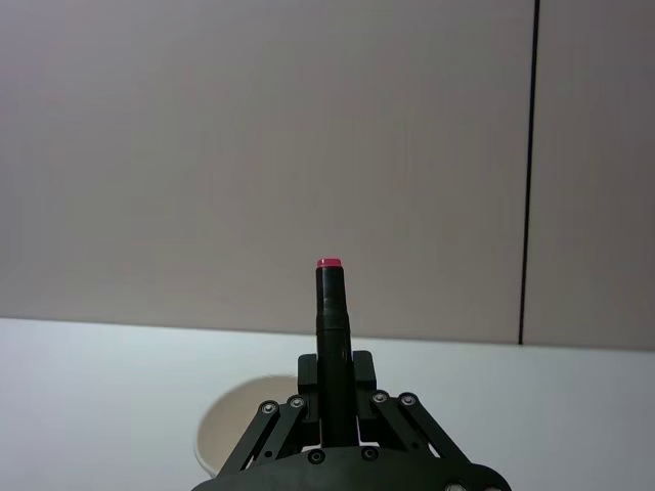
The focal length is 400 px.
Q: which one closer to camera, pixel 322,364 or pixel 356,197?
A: pixel 322,364
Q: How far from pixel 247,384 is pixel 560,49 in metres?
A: ~0.425 m
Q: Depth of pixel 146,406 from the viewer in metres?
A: ~0.468 m
